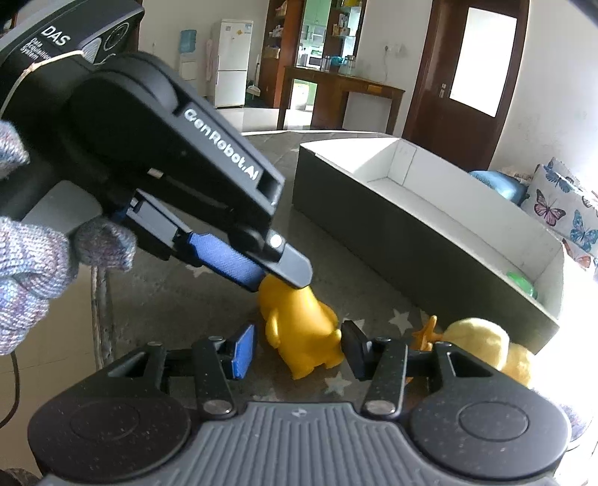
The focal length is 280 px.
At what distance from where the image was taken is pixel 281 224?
0.910ft

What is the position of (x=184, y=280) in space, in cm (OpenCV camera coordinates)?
(-9.1, 1.8, 20.4)

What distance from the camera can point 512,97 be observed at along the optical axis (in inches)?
47.94

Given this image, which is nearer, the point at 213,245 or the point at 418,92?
the point at 213,245

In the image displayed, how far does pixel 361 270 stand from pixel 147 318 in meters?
0.18

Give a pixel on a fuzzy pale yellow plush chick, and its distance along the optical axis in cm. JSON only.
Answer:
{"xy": [482, 344], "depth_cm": 11.4}

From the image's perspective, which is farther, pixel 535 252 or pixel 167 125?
pixel 535 252

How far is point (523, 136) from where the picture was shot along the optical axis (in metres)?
1.26

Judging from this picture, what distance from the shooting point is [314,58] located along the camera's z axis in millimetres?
3558

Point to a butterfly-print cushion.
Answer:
[564, 212]

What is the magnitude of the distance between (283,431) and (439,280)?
0.16 m

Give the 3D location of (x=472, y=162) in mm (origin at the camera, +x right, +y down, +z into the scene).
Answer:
(1376, -759, 1816)

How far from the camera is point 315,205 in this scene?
25.6cm

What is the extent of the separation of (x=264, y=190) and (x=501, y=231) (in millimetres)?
314

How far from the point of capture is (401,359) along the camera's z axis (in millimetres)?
78

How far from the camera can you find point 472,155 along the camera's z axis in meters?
1.80

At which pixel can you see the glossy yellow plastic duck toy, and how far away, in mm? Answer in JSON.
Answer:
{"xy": [302, 328], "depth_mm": 128}

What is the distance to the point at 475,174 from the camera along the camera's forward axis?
1046mm

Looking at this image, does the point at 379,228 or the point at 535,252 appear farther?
the point at 535,252

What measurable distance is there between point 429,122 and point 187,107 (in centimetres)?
256.8
